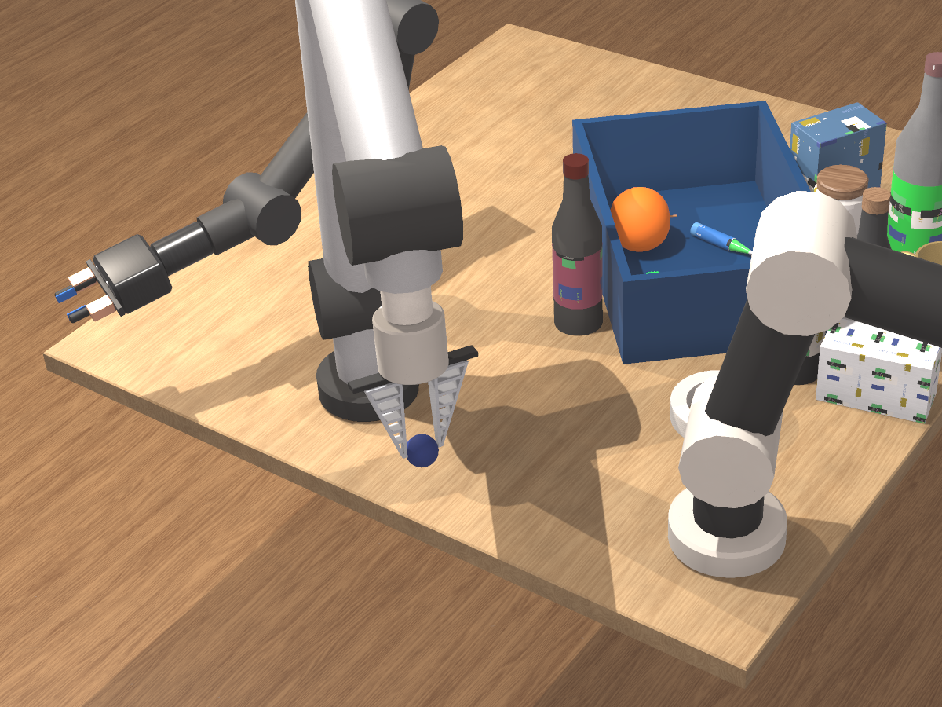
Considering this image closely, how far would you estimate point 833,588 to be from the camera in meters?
2.797

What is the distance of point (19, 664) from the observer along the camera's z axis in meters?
2.755

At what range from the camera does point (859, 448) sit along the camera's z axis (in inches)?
77.50

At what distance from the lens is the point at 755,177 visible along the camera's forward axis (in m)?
2.412

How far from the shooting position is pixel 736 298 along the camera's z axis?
2.072 metres

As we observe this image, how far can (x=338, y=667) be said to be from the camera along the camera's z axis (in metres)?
2.717

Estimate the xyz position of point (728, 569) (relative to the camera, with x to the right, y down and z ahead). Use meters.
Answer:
(0.263, 0.221, 1.807)

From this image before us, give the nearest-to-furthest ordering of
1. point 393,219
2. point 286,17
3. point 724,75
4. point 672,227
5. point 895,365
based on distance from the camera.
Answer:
1. point 393,219
2. point 895,365
3. point 672,227
4. point 724,75
5. point 286,17

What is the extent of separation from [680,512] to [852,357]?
0.974 feet

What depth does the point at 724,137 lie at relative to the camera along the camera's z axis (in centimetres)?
237.1

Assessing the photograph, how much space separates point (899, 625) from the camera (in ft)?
8.946

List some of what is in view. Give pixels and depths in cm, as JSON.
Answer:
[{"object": "marker", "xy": [718, 238], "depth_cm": 228.4}, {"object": "bottle", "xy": [577, 254], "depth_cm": 209.0}]

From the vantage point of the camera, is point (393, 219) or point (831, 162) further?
point (831, 162)

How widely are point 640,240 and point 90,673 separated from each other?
113.2 centimetres

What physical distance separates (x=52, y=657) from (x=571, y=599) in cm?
122.8

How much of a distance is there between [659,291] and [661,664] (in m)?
0.839

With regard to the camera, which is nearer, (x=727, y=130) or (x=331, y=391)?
(x=331, y=391)

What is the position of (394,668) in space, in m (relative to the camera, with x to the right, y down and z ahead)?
(-0.117, 0.482, 2.708)
